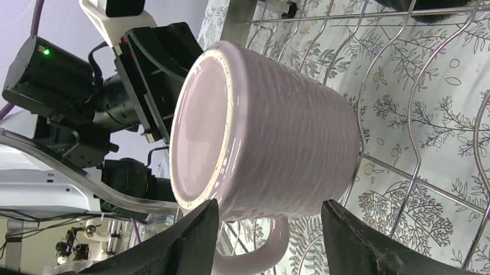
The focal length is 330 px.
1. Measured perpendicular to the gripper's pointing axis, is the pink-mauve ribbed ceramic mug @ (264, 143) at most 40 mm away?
yes
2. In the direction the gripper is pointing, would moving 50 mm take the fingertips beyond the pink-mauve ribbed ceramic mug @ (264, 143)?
yes
